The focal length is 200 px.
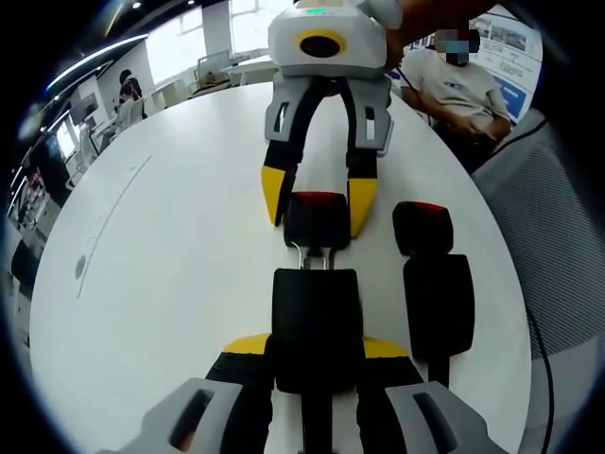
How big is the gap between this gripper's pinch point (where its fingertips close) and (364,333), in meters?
0.03

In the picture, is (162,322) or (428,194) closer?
(162,322)

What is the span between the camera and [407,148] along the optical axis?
0.843ft

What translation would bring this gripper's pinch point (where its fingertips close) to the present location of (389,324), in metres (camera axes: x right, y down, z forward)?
(0.052, 0.000, 0.013)

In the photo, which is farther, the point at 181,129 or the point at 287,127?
the point at 181,129

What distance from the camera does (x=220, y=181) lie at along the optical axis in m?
0.21

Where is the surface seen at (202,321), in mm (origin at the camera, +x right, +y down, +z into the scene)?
(-83, 58, 127)

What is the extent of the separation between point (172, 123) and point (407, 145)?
0.56m

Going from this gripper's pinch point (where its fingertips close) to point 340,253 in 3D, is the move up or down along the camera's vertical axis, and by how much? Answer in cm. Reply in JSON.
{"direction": "up", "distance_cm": 5.0}

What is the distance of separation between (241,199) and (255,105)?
0.32m

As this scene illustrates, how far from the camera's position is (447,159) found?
0.25m

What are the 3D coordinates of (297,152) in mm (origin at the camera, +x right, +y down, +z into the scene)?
(-12, -74, 151)

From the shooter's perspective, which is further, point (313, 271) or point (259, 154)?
point (259, 154)

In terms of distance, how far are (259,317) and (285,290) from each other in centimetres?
3.7

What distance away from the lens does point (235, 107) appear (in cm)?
36.3

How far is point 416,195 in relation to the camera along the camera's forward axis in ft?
0.65

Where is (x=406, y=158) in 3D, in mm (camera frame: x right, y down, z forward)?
(130, -119, 239)

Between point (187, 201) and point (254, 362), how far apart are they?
19.4cm

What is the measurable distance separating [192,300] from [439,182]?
30.2 centimetres

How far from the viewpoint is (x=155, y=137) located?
1.074 ft

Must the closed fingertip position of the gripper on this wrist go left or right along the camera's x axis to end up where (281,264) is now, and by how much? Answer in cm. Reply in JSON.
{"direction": "left", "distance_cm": 2.8}

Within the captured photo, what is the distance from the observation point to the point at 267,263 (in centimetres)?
15.4

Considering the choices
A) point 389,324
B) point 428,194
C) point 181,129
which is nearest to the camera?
point 389,324

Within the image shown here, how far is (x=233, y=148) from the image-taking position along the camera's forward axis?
0.822ft

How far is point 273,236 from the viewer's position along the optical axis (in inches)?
6.60

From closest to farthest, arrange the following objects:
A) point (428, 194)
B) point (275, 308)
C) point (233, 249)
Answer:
point (275, 308), point (233, 249), point (428, 194)

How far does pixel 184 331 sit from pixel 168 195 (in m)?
0.17
